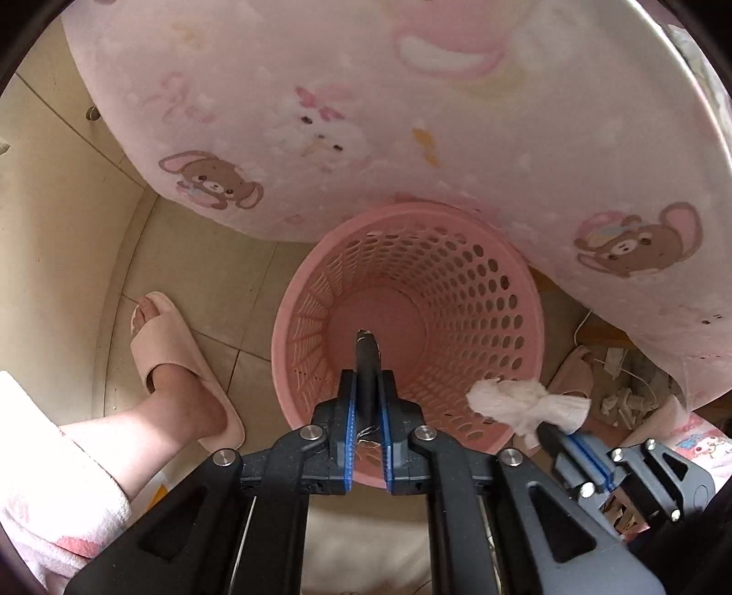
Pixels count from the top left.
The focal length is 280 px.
Q1. Depth estimate for the tissue at <517, 403>, please. Measure in centimetres. Round it. Reply in plain English.
A1. It's roughly 13 cm from the lens.

Q2. What's the z-distance of the beige slipper at <174, 357> from the camera? Measure in centimetres. Round it. Reply in plain English.
A2. 32 cm from the camera.

Q3. Estimate the distance between the camera and the dark rolled scrap at <367, 357>. Measure in centimetres. Round it. Reply in plain English.
A3. Close to 13 cm.

Q4. Say the depth of the pink perforated basket at <517, 293>. Measure in centimetres. Round it. Reply in plain English.
A4. Roughly 25 cm.

Q5. How far from the camera would you say the pink bear-print cloth at <411, 114> is? Measure in centimetres. Round it. Reply in plain English.
A5. 9 cm or so.

Q6. Give me the range from the camera to the point at <488, 413>. Measure in centimetres. Round it. Reply in plain English.
A6. The camera is 14 cm from the point at <488, 413>.

